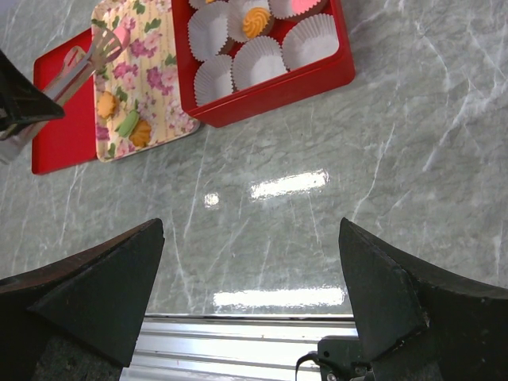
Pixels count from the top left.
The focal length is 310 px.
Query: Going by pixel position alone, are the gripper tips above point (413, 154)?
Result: no
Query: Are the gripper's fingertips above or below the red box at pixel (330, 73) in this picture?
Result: below
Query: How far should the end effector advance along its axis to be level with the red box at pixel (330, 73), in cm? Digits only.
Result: 21.8
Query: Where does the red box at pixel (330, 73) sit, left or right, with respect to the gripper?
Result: right
